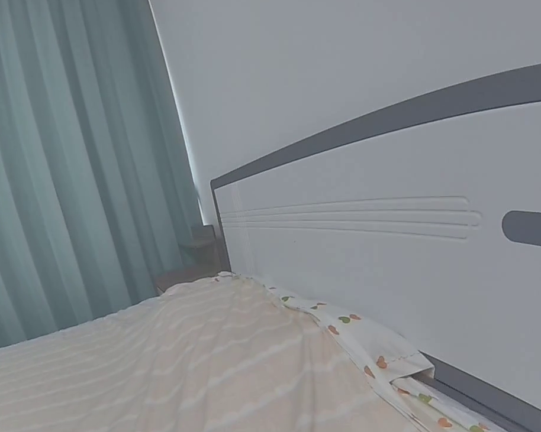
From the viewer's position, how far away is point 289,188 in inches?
34.33

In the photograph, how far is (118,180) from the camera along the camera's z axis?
1504 mm

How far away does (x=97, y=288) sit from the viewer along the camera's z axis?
55.04 inches

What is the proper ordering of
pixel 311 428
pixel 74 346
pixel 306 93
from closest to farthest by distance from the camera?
pixel 311 428 → pixel 306 93 → pixel 74 346

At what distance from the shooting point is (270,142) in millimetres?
929

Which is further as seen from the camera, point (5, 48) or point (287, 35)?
point (5, 48)

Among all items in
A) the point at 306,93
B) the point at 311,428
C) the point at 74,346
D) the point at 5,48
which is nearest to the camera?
the point at 311,428

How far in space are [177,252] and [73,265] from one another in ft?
1.944

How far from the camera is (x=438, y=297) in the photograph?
0.497 metres

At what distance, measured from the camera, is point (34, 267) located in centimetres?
121.2

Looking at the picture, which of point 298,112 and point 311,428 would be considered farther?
point 298,112

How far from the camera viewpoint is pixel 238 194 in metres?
1.185

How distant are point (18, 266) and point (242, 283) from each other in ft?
3.927

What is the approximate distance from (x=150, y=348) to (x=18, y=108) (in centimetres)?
143.5

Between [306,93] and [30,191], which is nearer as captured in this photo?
[306,93]

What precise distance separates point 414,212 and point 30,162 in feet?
5.226

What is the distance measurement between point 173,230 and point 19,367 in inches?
43.31

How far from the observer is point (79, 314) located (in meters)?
1.324

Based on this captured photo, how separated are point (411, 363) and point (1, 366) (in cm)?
125.9

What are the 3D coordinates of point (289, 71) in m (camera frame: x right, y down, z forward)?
(0.057, -0.359, 0.780)

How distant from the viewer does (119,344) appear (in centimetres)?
77.9

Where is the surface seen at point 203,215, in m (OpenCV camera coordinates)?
(-0.365, -0.010, 1.694)

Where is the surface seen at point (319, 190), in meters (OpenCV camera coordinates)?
(0.116, -0.061, 0.756)
